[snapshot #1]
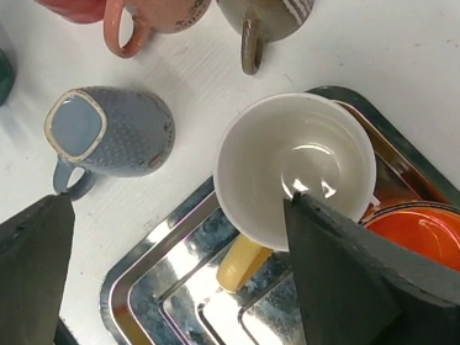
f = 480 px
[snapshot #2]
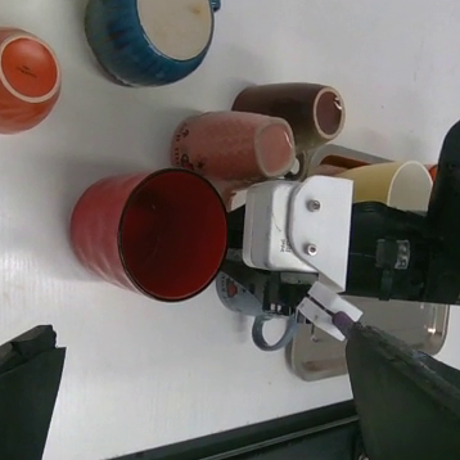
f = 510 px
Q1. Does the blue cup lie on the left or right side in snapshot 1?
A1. left

